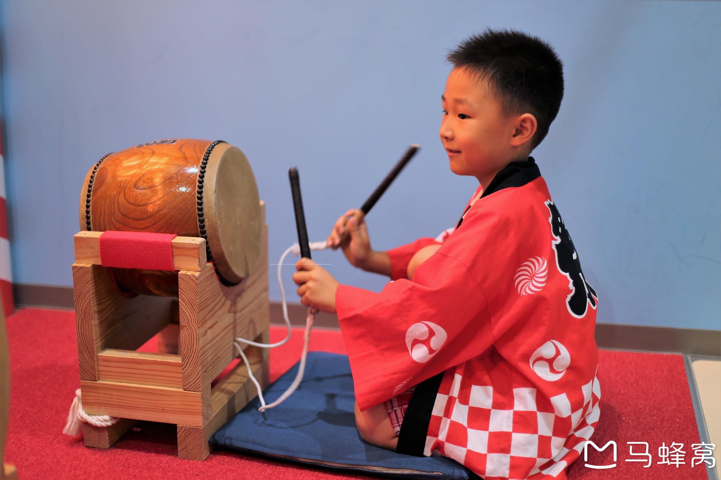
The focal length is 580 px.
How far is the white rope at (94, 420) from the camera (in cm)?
119.3
